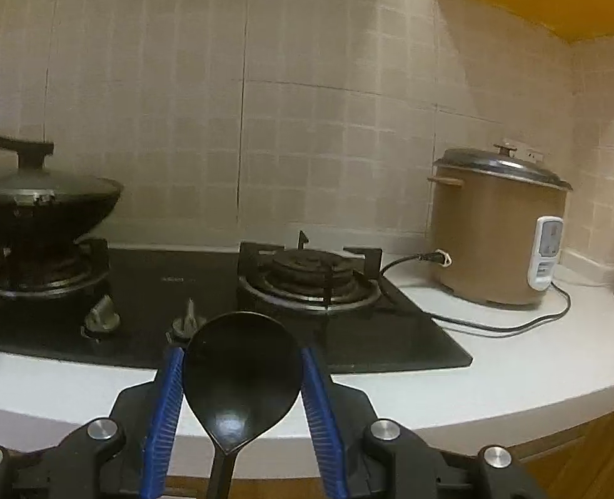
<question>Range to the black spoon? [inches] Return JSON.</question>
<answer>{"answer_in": 4.5}</answer>
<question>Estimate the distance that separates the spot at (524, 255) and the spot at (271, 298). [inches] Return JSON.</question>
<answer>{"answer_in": 16.1}</answer>
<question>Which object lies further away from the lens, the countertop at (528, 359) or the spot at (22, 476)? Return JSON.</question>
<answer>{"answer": "countertop at (528, 359)"}</answer>
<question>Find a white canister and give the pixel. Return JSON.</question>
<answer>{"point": null}</answer>
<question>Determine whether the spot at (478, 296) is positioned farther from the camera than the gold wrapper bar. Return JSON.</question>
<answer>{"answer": null}</answer>
